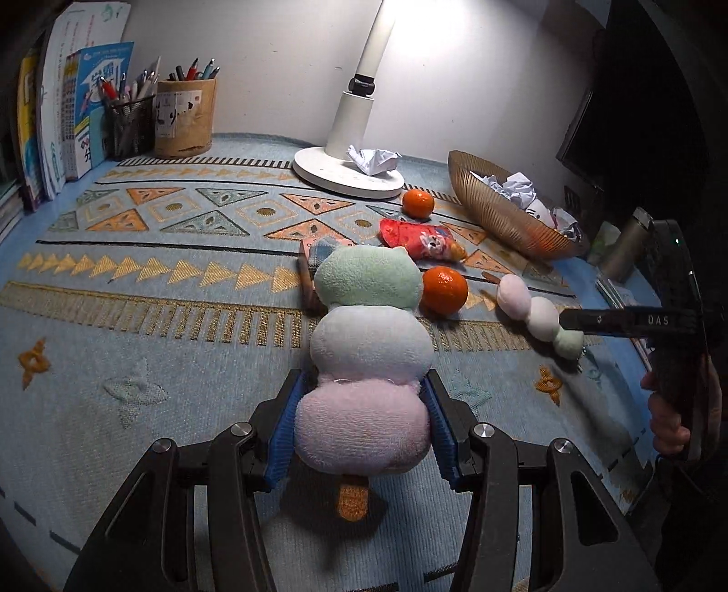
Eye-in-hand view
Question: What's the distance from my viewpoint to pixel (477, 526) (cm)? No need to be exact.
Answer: 4 cm

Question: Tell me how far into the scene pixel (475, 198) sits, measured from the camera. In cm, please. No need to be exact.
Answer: 32 cm

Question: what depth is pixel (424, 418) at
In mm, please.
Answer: 91 mm

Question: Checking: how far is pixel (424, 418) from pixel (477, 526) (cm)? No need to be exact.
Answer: 5 cm

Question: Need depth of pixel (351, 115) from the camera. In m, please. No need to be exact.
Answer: 0.32 m

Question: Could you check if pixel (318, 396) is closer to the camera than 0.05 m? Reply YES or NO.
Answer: NO

